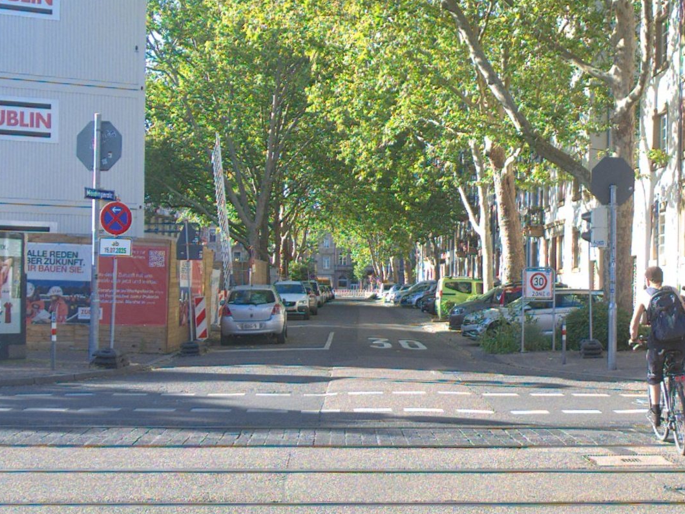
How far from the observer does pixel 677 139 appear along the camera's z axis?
1305 inches

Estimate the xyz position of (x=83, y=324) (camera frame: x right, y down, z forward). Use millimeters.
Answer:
(-5831, 1463, 24092)

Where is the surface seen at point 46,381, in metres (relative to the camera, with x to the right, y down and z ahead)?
(-4.82, 1.96, 17.53)

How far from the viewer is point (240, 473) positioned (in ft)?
29.1

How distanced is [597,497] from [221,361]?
14942 mm

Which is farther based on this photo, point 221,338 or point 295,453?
point 221,338

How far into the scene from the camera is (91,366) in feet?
63.2

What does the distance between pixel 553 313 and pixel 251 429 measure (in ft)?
56.1

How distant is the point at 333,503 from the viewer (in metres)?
7.64

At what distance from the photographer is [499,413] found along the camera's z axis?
44.0ft

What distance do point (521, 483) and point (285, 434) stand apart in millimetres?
3752

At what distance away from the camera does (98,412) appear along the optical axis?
13.4 meters

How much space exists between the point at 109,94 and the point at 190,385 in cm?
1145

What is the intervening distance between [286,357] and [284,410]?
909 centimetres

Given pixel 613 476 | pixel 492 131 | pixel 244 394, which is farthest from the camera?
pixel 492 131

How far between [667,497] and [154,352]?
17.8m

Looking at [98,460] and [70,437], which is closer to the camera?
[98,460]

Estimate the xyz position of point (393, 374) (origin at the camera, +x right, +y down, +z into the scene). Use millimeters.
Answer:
(917, 2021, 18789)

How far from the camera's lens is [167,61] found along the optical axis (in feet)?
204

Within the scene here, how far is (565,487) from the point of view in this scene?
816 centimetres

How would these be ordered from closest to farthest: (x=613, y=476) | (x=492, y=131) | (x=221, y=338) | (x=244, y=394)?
1. (x=613, y=476)
2. (x=244, y=394)
3. (x=221, y=338)
4. (x=492, y=131)

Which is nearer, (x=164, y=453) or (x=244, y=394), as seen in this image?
(x=164, y=453)

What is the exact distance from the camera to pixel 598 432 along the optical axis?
11.4 meters
